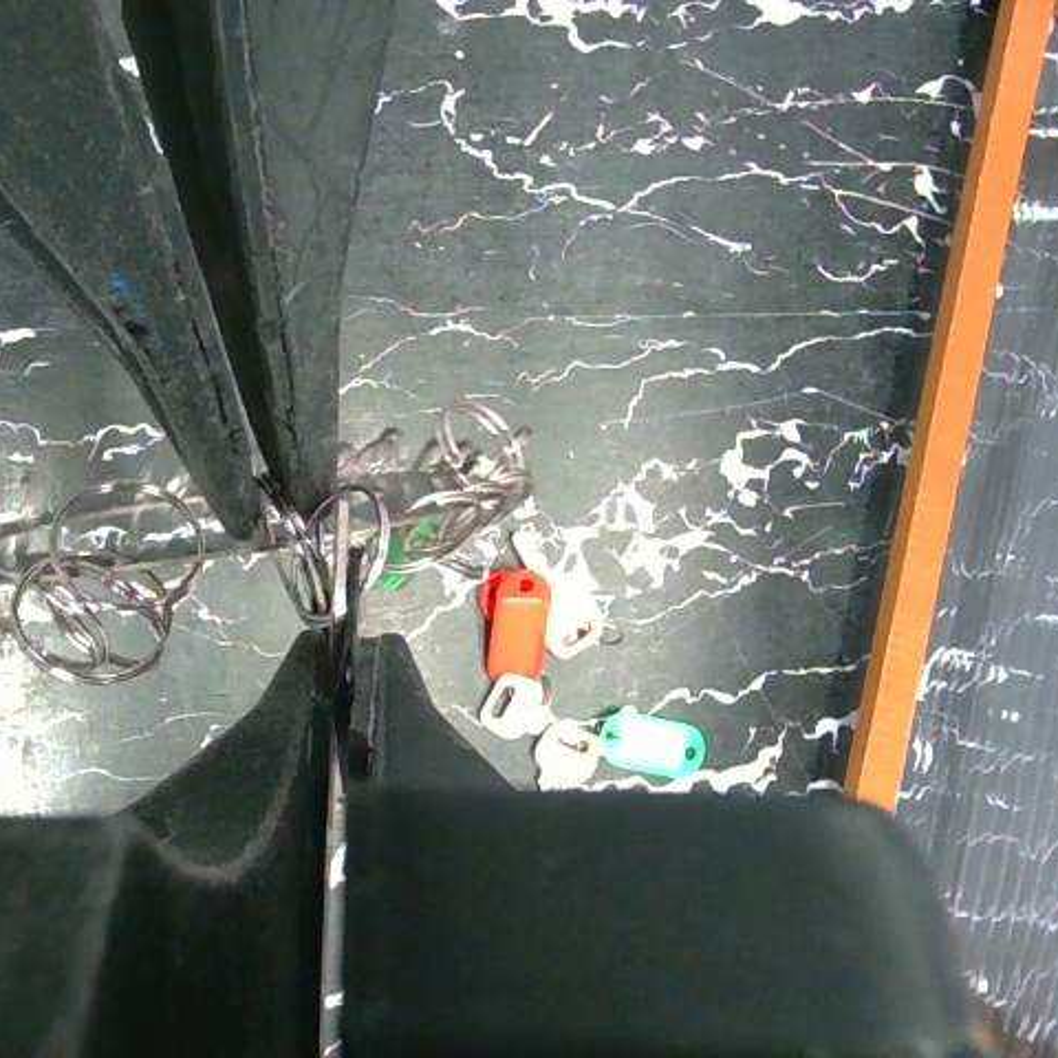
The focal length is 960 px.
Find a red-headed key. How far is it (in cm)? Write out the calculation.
Position in the image: (514, 596)
Edge pixels: (515, 569), (515, 673)
Size in the image = 673 - 569 = 104 px
Real size: about 4.1 cm
Distance from the camera = focal length * real size / size in the image = 960 * 4.1 / 104 = 37.8 cm
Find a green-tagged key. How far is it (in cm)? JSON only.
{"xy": [651, 748], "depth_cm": 38.4}
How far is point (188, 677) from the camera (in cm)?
35.2
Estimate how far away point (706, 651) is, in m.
0.39
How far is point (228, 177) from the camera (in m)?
0.09
